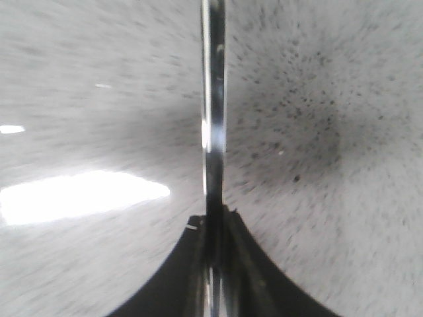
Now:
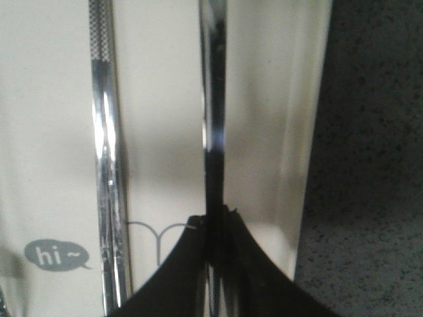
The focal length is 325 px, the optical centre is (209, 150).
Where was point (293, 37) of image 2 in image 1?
out of view
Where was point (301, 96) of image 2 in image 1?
out of view
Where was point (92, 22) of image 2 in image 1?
out of view
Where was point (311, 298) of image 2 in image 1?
on the gripper
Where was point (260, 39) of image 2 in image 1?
out of view
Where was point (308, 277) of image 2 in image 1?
out of view
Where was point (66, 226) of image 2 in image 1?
out of view
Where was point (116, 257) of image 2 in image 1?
out of view
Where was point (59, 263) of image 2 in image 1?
out of view
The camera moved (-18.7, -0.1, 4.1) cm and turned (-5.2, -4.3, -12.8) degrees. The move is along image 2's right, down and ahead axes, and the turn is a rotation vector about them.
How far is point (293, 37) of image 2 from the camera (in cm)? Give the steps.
Match in image 1: out of view, so can't triangulate
Estimated depth ≈ 12.8 cm
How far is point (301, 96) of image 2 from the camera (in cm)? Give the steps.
Match in image 1: out of view, so can't triangulate
Estimated depth ≈ 13.3 cm
